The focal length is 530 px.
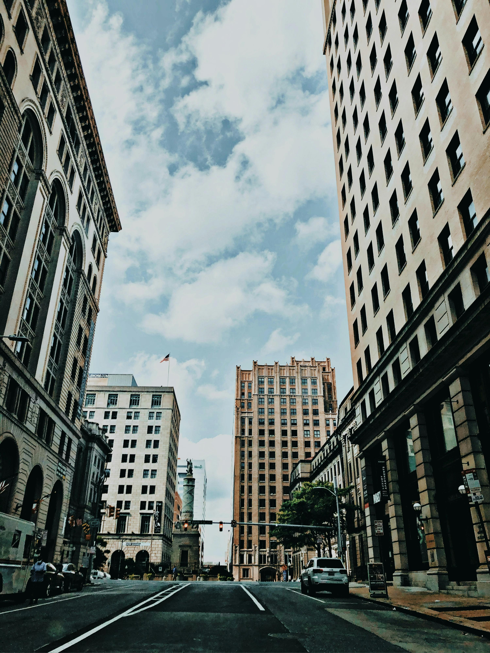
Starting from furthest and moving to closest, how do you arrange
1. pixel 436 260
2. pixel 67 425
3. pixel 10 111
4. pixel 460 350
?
pixel 67 425
pixel 10 111
pixel 436 260
pixel 460 350

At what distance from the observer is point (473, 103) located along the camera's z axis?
25484 mm

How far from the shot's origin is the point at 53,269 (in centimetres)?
4688

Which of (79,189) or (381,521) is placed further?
(79,189)

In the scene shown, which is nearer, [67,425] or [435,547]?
[435,547]

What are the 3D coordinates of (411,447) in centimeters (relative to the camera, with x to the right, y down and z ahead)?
(1012, 732, 3195)

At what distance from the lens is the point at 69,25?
151 ft

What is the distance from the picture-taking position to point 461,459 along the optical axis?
2442 cm

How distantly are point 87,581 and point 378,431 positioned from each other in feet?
108

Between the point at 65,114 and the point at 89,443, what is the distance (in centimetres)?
4295

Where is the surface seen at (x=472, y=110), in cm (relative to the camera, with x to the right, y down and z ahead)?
(1105, -1047, 2556)

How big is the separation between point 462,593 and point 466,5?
28631mm

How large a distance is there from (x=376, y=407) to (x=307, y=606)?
19054 mm

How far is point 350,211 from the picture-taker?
48375mm

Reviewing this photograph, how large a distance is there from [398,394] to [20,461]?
27.4 meters

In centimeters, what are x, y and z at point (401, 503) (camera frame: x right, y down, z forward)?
(1000, 1126, 3356)

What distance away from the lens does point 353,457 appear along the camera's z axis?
6356 centimetres

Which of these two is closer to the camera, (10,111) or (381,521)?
(381,521)

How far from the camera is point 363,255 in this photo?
43844mm

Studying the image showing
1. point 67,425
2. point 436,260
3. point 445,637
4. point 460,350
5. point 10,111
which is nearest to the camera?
point 445,637

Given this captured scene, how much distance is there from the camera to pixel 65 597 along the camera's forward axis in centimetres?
2666

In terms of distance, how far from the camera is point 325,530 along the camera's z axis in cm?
5634

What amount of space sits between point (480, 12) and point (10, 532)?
32.6 metres
